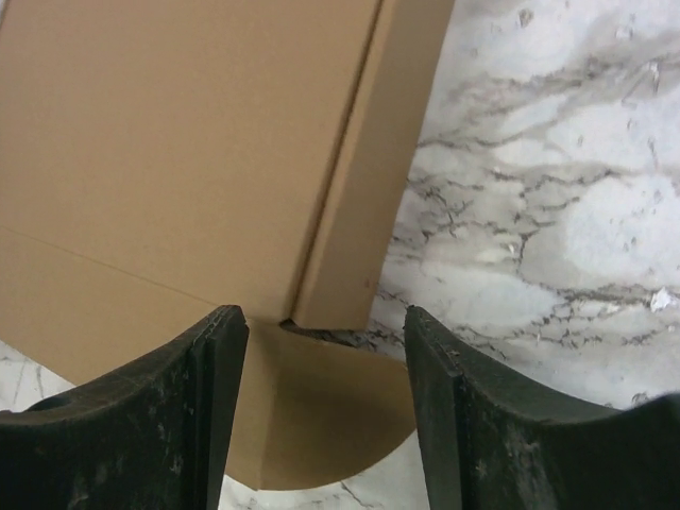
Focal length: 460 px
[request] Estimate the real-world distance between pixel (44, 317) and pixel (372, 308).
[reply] about 15.8 cm
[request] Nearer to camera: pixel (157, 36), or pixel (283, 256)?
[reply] pixel (283, 256)
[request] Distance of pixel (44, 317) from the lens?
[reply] about 22.1 cm
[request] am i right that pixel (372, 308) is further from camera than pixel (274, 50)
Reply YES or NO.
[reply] YES
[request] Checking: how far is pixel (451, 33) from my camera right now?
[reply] about 21.9 cm
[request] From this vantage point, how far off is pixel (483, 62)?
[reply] about 21.0 cm
